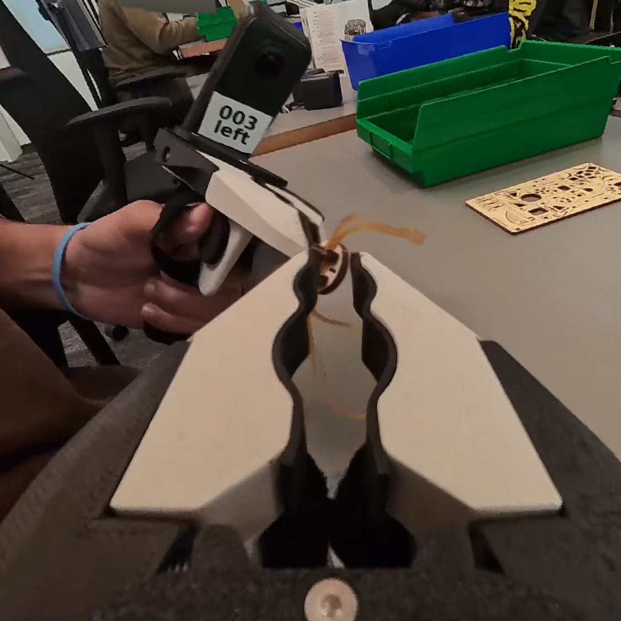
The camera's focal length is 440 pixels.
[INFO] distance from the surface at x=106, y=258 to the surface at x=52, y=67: 142.1 cm
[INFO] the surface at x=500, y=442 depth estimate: 7.1 cm
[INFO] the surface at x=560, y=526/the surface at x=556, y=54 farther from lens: the surface at x=556, y=54
